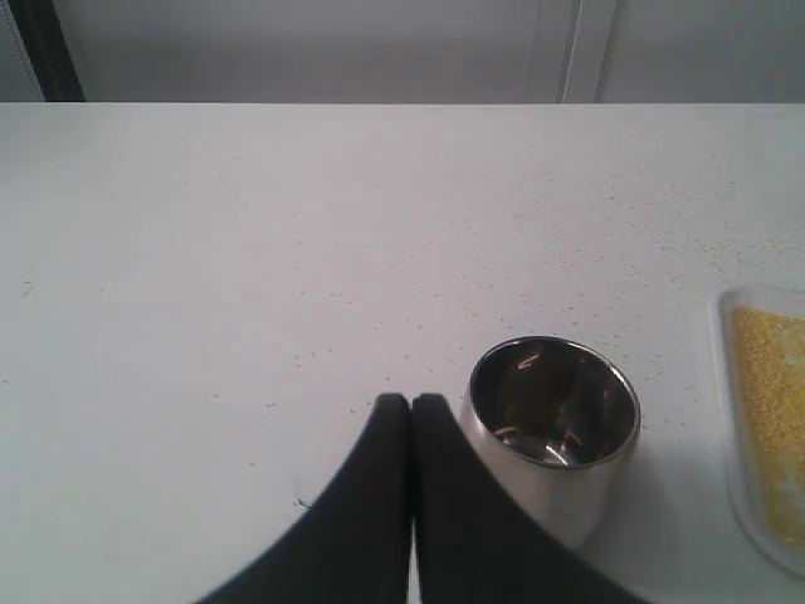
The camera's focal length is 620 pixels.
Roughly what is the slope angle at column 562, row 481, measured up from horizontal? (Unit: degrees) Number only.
81
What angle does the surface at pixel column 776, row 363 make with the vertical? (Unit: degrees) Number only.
88
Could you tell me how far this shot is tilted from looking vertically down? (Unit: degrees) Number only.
50
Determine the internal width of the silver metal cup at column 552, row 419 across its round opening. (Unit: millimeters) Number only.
63
